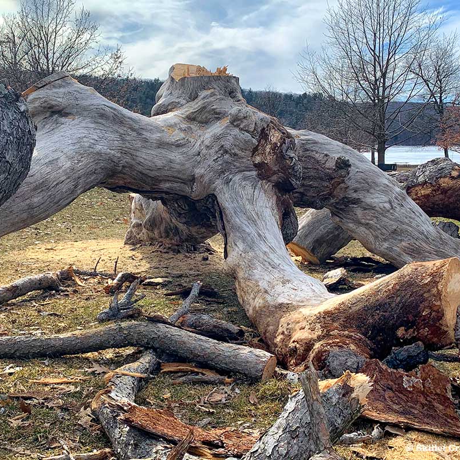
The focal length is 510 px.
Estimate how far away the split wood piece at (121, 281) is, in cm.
571.1
